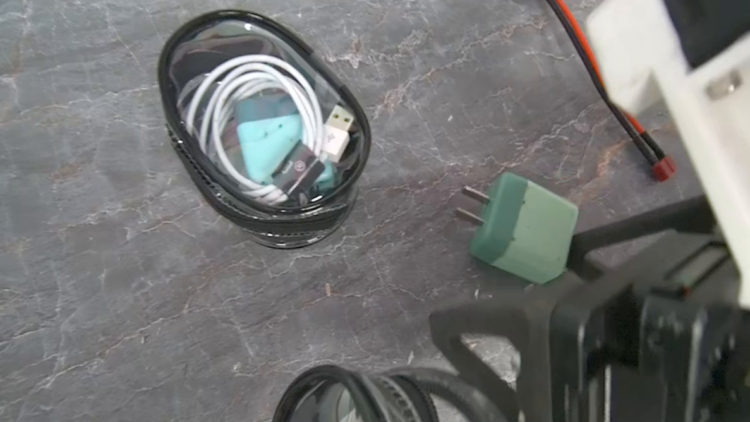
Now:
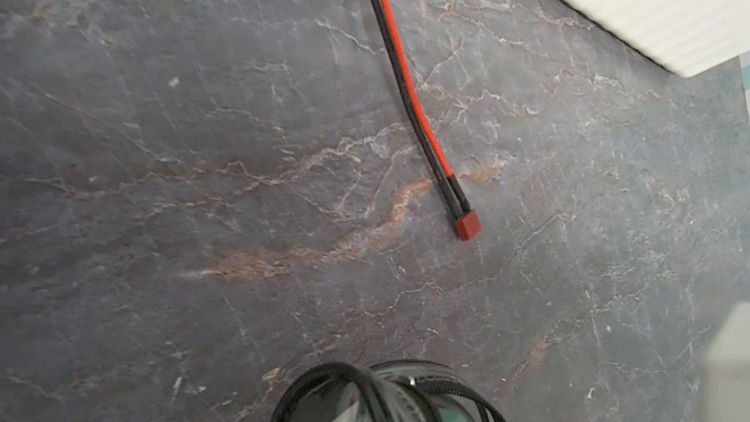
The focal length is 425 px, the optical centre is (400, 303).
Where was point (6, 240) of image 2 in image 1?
[389, 220]
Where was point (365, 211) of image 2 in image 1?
[577, 173]
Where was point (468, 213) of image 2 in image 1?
[663, 158]
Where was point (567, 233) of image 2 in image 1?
out of view
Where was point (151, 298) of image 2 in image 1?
[456, 244]
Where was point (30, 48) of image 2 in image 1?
[385, 120]
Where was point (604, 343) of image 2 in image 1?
out of view
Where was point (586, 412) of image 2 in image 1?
out of view
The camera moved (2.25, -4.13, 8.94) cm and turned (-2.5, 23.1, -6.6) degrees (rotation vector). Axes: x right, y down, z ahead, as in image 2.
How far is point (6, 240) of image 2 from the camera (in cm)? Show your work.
In image 1: (389, 220)
Lens distortion: small
Without the rotation = (389, 220) rotated by (2.5, -23.1, 6.6) degrees = (217, 180)
Disparity in x = 217 - 6 = 211 px
Pixels from centre = 217 - 400 = -183 px
Depth = (focal length * move right - pixels from centre * move ahead) / disparity = (425 * 2.25 - (-183) * 8.94) / 211 = (956.25 - (-1636.02)) / 211 = 2592.27 / 211 = 12.3 cm
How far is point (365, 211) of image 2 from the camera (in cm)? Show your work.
In image 1: (577, 173)
Lens distortion: small, but non-square pixels can throw off triangulation
Depth by eye ≈ 19.1 cm
